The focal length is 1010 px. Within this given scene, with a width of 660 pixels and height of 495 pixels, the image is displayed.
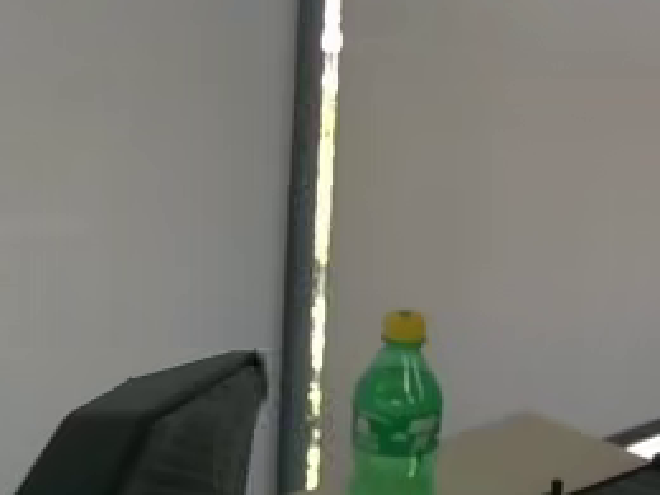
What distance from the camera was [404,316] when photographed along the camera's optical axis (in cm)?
67.4

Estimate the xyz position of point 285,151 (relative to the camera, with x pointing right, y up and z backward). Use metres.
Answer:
(-0.038, 0.087, -0.943)

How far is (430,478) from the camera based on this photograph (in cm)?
67.7

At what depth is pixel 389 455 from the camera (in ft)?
2.17

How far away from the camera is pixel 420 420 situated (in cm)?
66.3

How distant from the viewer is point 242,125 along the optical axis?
91.4 cm

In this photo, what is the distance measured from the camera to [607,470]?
0.79 meters

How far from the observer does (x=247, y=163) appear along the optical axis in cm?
92.5

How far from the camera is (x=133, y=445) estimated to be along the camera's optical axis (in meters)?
0.08

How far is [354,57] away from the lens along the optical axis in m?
0.99
